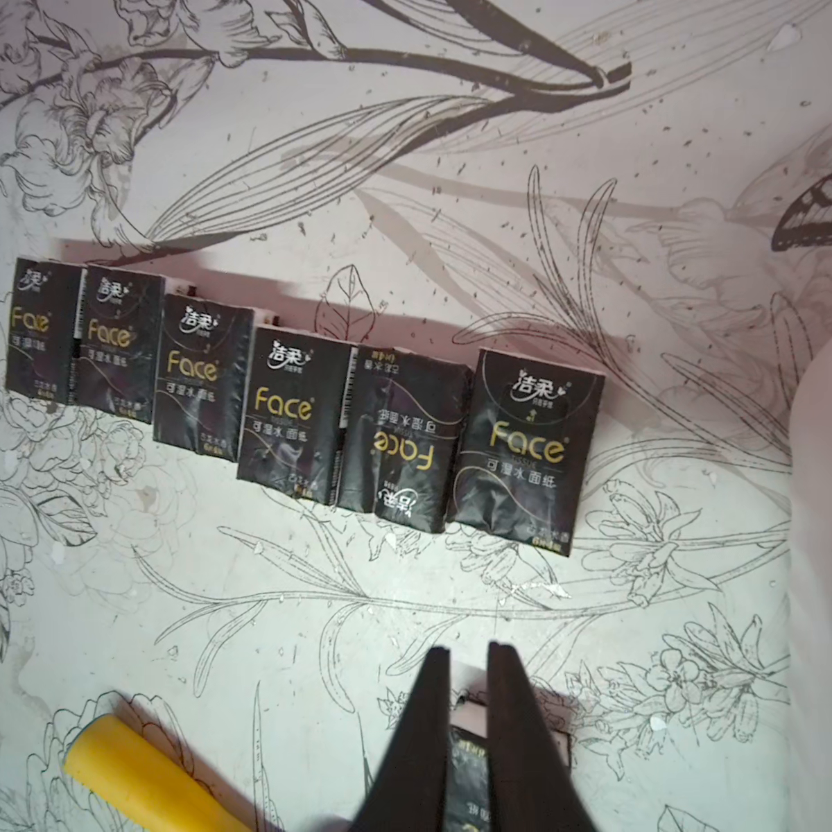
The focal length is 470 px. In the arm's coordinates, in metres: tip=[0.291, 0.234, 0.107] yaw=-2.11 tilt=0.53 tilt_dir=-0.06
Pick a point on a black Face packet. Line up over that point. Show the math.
Black Face packet: pixel (301, 368)
Spot straight below the gripper: (533, 540)
Offset right in the image ~ -0.091 m
Offset up in the image ~ 0.066 m
Image right, in the arm's axes = (cos(yaw), sin(yaw)) = (cos(-2.11), sin(-2.11)) = (-0.513, -0.858)
Image up, in the arm's axes = (-sin(yaw), cos(yaw)) = (0.858, -0.513)
Move = offset right * image right + offset up * image up = -0.091 * (-0.513, -0.858) + 0.066 * (0.858, -0.513) = (0.103, 0.044) m
New position = tip + move = (0.291, 0.234) + (0.103, 0.044) = (0.394, 0.278) m
Distance to move = sqrt(0.103**2 + 0.044**2) = 0.112 m
Lined up before the move (within 0.02 m)? 0.112 >= 0.02, so no
